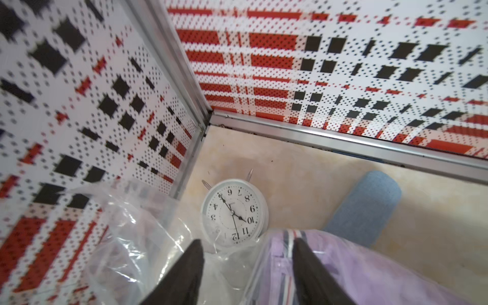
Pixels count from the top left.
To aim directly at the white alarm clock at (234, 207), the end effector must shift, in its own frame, down.
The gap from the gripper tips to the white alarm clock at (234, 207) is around 0.186 meters.
